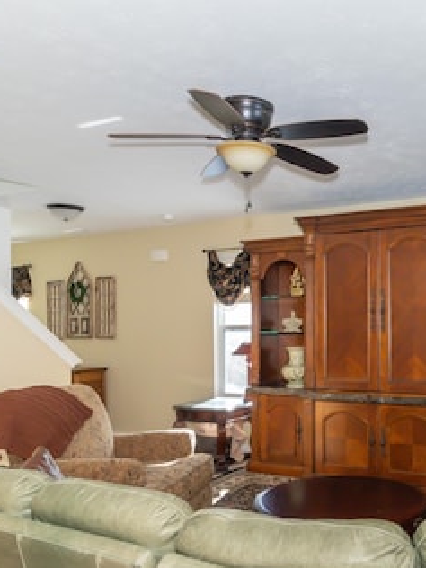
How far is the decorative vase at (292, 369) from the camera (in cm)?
550.0
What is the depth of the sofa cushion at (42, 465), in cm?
267.6
